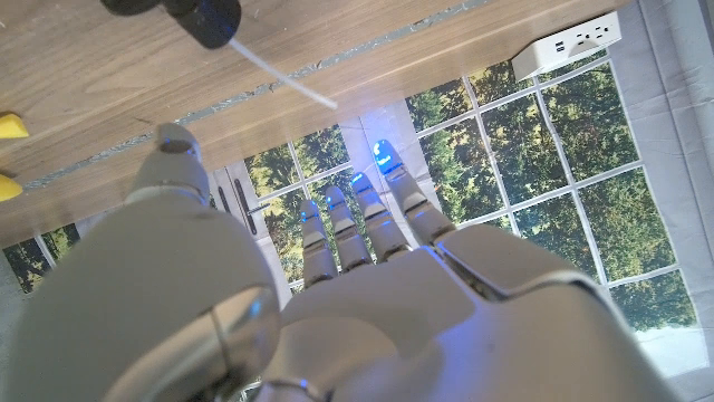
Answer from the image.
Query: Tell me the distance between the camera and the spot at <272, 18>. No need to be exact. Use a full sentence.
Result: The camera depth at the spot at <272, 18> is 19 centimetres.
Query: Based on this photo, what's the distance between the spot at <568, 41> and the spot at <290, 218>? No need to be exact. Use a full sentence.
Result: Between the spot at <568, 41> and the spot at <290, 218>, the distance is 60 centimetres.
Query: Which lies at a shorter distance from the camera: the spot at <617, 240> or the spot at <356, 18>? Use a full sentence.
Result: Out of the spot at <617, 240> and the spot at <356, 18>, closest to the camera is the spot at <356, 18>.
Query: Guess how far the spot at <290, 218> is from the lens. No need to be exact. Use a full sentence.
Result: The distance between the lens and the spot at <290, 218> is 58 centimetres.
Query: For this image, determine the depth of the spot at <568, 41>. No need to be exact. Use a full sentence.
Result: In this image, the depth of the spot at <568, 41> is roughly 43 centimetres.
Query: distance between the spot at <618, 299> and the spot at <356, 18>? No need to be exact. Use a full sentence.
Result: The distance separating the spot at <618, 299> and the spot at <356, 18> is roughly 69 centimetres.
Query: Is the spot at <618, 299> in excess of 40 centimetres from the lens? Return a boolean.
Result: True
